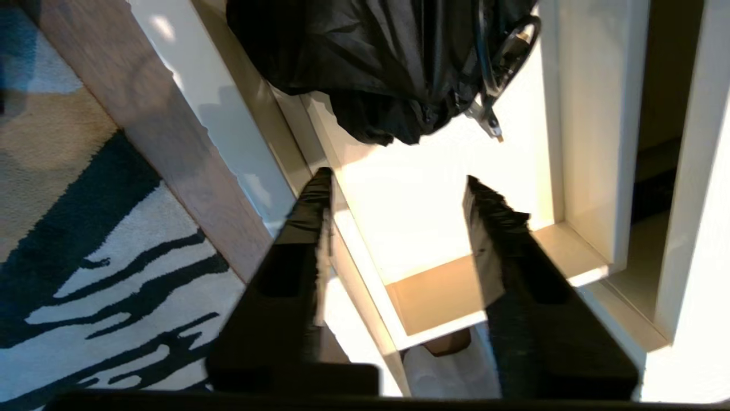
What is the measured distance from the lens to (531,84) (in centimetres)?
28.0

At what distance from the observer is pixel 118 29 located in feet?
1.491

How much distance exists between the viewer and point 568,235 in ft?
1.138

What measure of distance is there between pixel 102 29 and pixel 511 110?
494 mm

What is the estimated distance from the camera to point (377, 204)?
311 mm

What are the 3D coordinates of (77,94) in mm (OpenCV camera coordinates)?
(-381, -149, 479)

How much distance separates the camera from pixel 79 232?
573 mm

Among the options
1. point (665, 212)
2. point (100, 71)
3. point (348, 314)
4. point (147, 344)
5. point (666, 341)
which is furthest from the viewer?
point (147, 344)

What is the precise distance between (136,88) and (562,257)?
55.5 cm

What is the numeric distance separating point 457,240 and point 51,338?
2.524 feet

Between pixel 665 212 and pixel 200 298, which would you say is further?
pixel 200 298

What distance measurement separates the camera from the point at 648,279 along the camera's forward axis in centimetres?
30.1

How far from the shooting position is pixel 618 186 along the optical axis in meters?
0.265

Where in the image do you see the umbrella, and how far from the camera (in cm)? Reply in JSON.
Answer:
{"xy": [376, 63], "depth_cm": 16.9}

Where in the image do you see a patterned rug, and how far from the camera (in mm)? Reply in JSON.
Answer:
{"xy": [68, 228], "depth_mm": 568}

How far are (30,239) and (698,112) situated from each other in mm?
792

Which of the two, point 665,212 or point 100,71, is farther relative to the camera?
point 100,71

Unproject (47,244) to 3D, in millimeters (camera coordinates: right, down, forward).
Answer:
(-506, 58, 574)

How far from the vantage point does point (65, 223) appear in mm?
562
